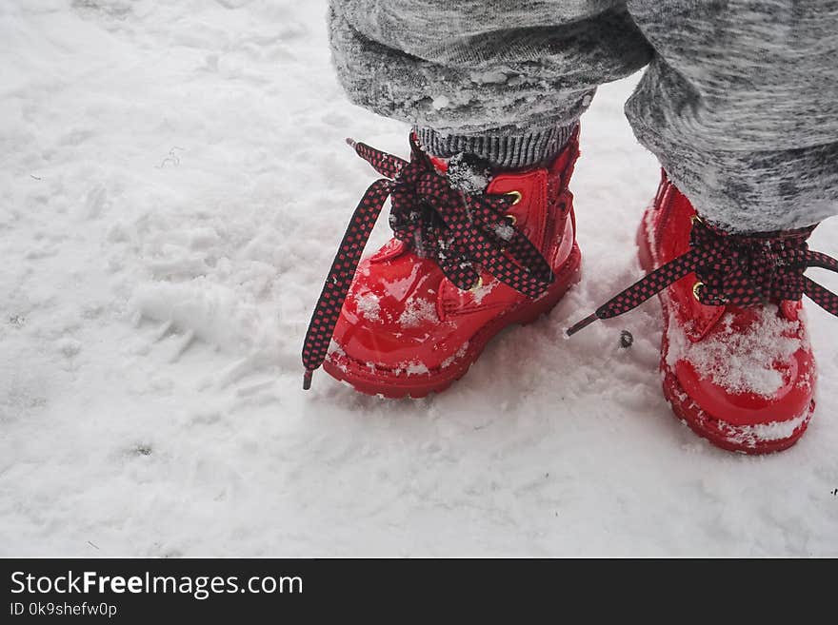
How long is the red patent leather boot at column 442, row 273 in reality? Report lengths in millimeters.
Somewhere around 165 millimeters.
